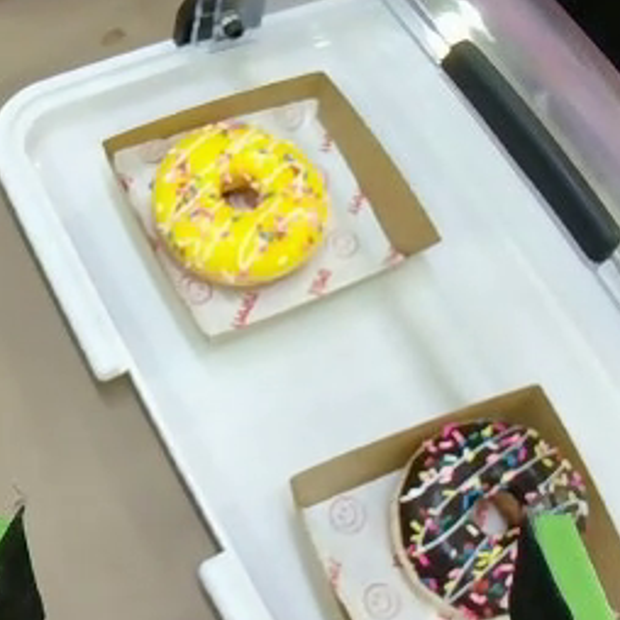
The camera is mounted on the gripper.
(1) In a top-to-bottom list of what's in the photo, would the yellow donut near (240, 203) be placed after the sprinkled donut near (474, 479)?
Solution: no
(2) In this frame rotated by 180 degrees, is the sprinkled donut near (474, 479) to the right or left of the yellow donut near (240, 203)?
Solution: left
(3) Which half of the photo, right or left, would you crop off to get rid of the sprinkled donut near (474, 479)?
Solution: right
